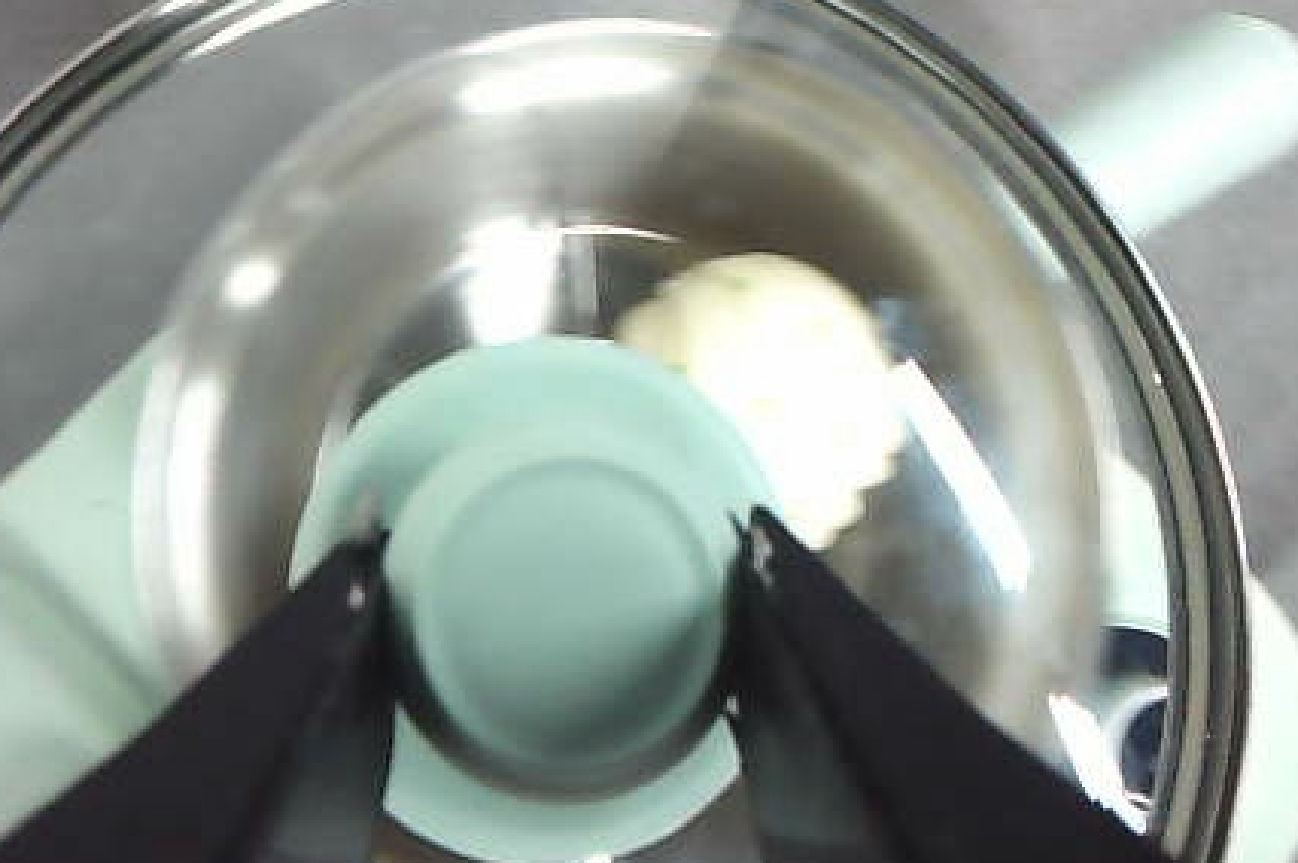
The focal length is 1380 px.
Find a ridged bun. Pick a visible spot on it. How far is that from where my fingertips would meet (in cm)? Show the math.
Where the fingertips would meet: at (574, 561), depth ≈ 12.3 cm
Ridged bun: at (785, 381), depth ≈ 18.2 cm
Forward = object depth - fingertip depth = 18.2 - 12.3 = 5.9 cm
Right of the fingertips ≈ 2.8 cm
Down from the fingertips ≈ -1.0 cm
Straight-line distance = √(forward² + right² + down²) = √(5.9² + 2.8² + (-1.0)²) = 6.6 cm
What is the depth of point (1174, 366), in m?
0.158
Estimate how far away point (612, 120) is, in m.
0.183
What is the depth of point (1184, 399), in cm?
15.7
